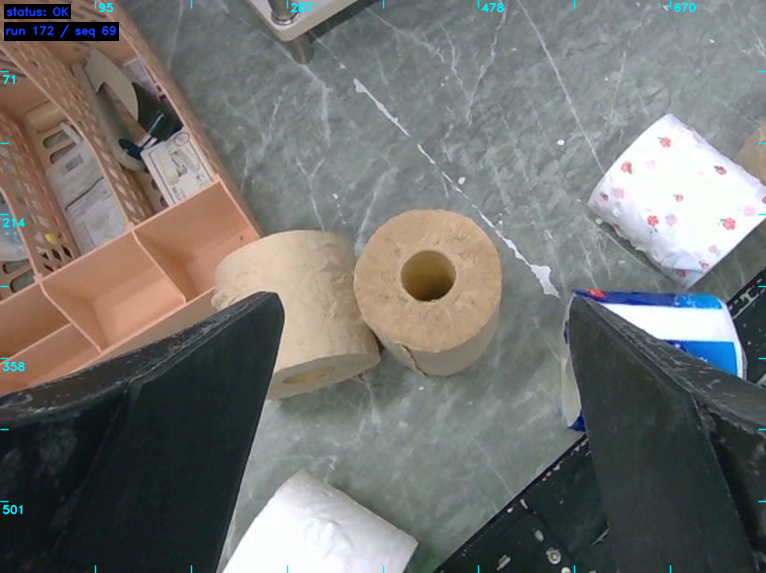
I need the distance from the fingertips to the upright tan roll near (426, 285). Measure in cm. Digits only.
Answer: 29.8
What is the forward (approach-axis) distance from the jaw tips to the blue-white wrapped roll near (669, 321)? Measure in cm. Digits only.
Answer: 12.8
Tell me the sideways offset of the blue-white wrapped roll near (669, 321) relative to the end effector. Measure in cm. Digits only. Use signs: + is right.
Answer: 15.8
